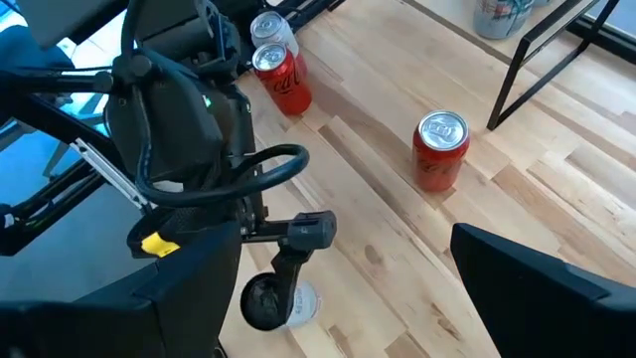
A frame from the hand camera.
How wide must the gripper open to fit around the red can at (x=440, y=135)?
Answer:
6.1 cm
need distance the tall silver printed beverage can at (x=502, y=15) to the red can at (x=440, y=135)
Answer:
13.8 cm
